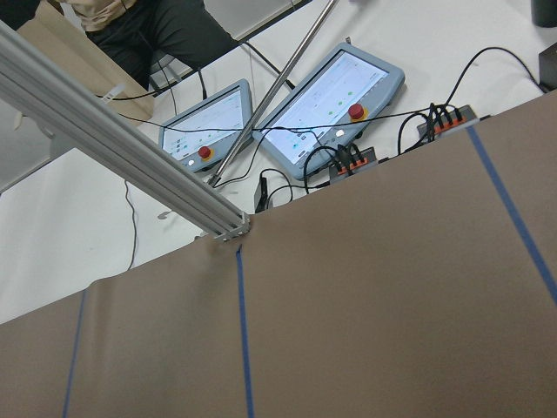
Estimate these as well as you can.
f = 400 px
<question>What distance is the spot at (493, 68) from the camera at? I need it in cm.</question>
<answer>71.4 centimetres</answer>
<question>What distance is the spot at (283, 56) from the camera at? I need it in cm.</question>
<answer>105.1 centimetres</answer>
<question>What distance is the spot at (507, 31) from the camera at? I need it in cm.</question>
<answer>73.6 centimetres</answer>
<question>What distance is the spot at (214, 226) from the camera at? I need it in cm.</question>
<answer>66.0 centimetres</answer>
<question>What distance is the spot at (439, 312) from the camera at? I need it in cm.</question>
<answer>47.6 centimetres</answer>
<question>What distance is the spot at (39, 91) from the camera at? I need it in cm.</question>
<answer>42.1 centimetres</answer>
